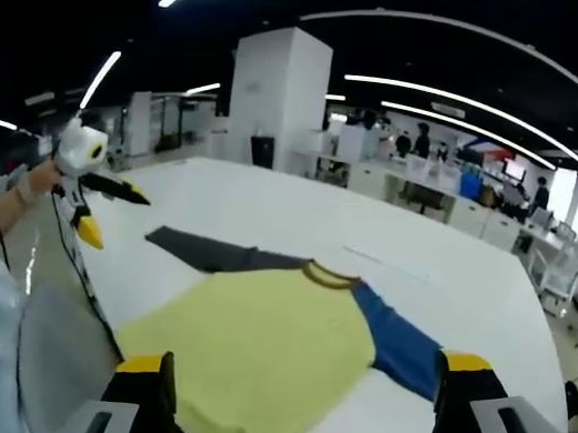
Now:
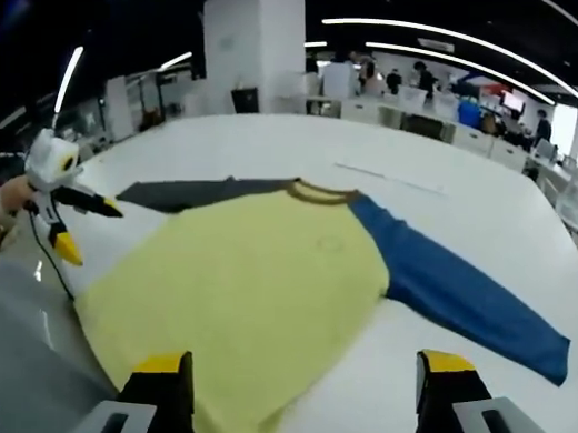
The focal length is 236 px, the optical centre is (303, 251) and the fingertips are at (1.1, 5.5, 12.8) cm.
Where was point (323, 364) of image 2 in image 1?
[325, 408]
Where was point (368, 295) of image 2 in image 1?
[358, 364]
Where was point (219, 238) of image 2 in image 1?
[248, 306]
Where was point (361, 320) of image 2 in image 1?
[352, 381]
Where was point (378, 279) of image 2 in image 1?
[367, 353]
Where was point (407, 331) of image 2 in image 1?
[387, 393]
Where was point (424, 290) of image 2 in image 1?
[402, 364]
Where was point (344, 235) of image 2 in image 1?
[344, 316]
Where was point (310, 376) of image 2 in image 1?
[315, 414]
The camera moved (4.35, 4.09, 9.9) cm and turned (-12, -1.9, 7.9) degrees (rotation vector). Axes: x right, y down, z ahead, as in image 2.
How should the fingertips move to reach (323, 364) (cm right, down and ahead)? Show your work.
In image 1: (325, 408)
Lens distortion: too large to triangulate
Estimated depth: about 18.2 cm
Right of the camera: about 1.7 cm
Down from the camera: about 9.5 cm
From the fingertips = (right, down, depth) - fingertips = (1.7, 9.5, 18.2) - (1.1, 5.5, 12.8) = (0.6, 4.0, 5.4) cm
Would the fingertips close on that exact spot? no
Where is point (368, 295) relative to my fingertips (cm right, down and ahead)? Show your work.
In image 1: (358, 364)
Lens distortion: too large to triangulate
Estimated depth: about 23.3 cm
Right of the camera: about 6.7 cm
Down from the camera: about 4.6 cm
From the fingertips = (right, down, depth) - fingertips = (6.7, 4.6, 23.3) - (1.1, 5.5, 12.8) = (5.6, -0.9, 10.5) cm
Would the fingertips close on that exact spot? no
